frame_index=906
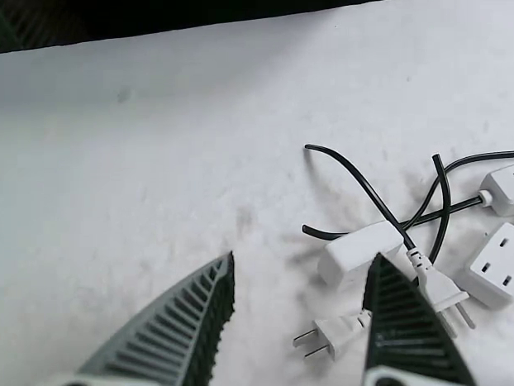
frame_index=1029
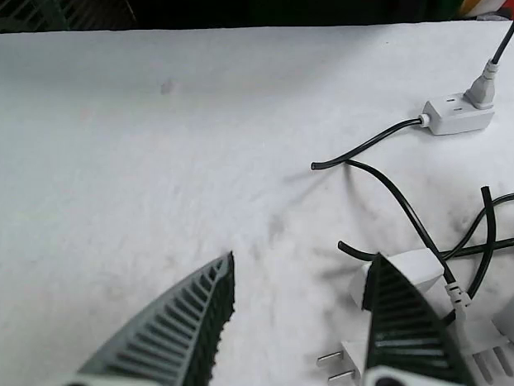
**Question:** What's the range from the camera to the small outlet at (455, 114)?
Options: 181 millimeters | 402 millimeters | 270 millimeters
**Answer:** 270 millimeters

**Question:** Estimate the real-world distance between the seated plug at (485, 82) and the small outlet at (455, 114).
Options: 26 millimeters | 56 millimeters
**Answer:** 26 millimeters

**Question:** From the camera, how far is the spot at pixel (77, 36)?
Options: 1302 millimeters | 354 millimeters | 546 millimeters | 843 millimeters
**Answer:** 354 millimeters

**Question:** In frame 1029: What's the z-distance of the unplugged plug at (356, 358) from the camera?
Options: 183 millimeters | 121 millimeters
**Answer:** 183 millimeters

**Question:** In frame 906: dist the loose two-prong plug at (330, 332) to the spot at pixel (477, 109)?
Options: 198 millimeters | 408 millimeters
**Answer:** 198 millimeters

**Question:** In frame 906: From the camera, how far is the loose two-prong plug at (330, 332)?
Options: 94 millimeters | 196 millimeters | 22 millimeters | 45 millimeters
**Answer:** 196 millimeters

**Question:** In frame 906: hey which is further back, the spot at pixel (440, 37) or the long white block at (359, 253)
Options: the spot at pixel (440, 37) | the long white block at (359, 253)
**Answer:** the spot at pixel (440, 37)

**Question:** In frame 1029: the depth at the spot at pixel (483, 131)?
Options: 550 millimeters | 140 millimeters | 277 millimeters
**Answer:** 277 millimeters

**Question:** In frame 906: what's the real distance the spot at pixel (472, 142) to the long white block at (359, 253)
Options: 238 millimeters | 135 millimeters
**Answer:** 135 millimeters

